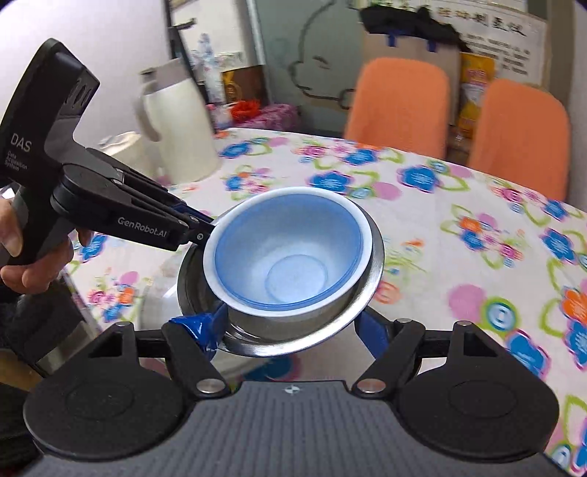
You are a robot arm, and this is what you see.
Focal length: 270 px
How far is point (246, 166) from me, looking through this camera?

The camera is 0.565 metres from point (246, 166).

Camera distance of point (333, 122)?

Approximately 1.630 metres.

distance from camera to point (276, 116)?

Approximately 1.515 metres.

